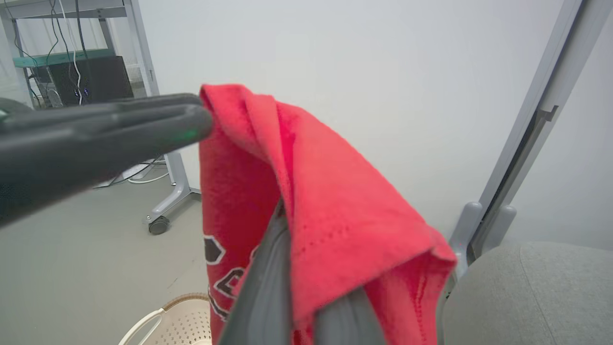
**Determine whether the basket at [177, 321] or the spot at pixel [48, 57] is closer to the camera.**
basket at [177, 321]

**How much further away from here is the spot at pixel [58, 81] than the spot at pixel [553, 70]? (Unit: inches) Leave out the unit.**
30.5

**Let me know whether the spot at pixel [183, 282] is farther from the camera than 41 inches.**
No.

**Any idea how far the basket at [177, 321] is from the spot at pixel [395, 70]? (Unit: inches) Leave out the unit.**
27.3

